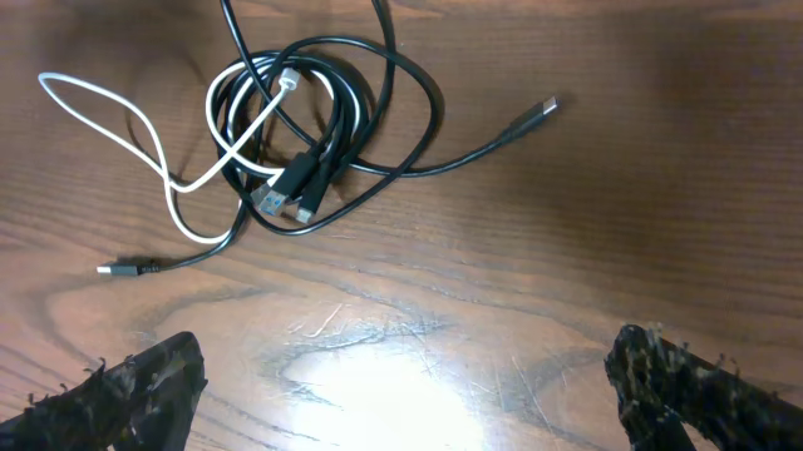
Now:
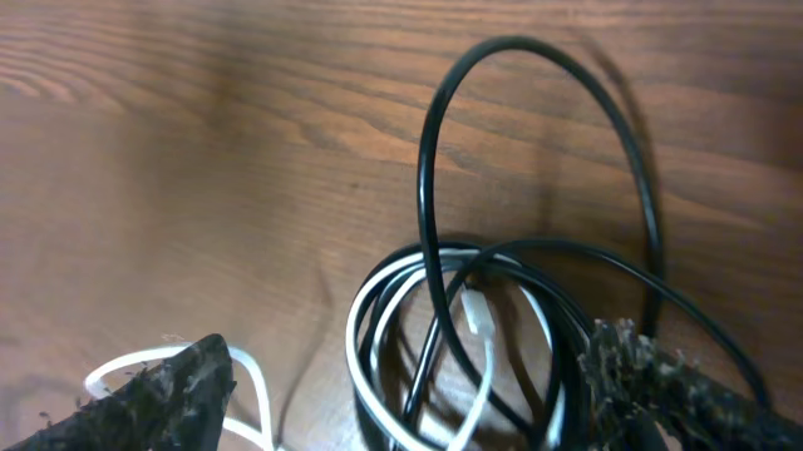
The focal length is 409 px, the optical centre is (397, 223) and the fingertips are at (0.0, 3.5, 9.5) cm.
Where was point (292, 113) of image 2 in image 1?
out of view
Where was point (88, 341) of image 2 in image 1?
out of view
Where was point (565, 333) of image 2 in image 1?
[339, 90]
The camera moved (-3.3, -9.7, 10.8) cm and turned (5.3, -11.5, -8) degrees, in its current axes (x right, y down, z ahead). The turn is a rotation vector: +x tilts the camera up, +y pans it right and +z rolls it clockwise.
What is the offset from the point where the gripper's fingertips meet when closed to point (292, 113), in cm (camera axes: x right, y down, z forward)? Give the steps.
In image 1: out of view, so can't triangulate
Depth ≈ 23.2 cm
Right of the camera = (x - centre x) * depth / focal length = (292 - 397) * 23.2 / 409 = -6.0 cm
Down from the camera = (y - centre y) * depth / focal length = (113 - 223) * 23.2 / 409 = -6.2 cm
From the fingertips = (right, down, depth) - fingertips = (-6.0, -6.2, 23.2) - (0.0, 3.5, 9.5) = (-6.0, -9.7, 13.7) cm
Between the fingers? no
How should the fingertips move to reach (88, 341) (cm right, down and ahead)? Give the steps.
In image 1: out of view, so can't triangulate
Depth ≈ 25.5 cm
Right of the camera ≈ -19.6 cm
Down from the camera ≈ 7.5 cm
From the fingertips = (right, down, depth) - fingertips = (-19.6, 7.5, 25.5) - (0.0, 3.5, 9.5) = (-19.6, 4.0, 16.0) cm
Between the fingers? no
